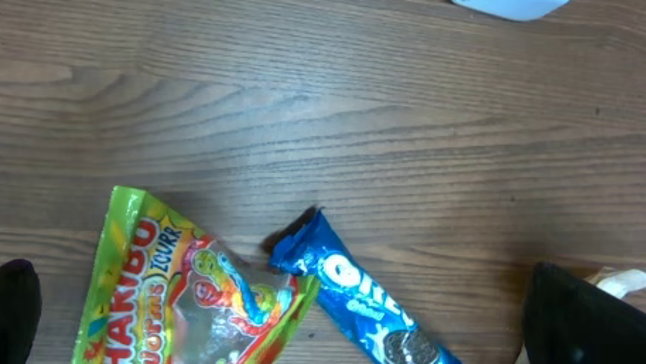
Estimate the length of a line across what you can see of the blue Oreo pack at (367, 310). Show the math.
Real span ≈ 4.6 cm
Endpoints: (343, 332), (387, 292)
Span in the image = √((387 − 343)² + (332 − 292)²) = 59 px
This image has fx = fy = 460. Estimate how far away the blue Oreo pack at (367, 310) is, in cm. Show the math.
Distance = focal length × real span ÷ span in the image = 460 × 4.6 ÷ 59 = 35.9 cm
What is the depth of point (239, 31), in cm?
37.5
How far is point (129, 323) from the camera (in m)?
0.328
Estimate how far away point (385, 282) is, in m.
0.391
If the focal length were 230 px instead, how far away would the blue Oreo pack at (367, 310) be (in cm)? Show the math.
Distance = focal length × real span ÷ span in the image = 230 × 4.6 ÷ 59 = 17.9 cm
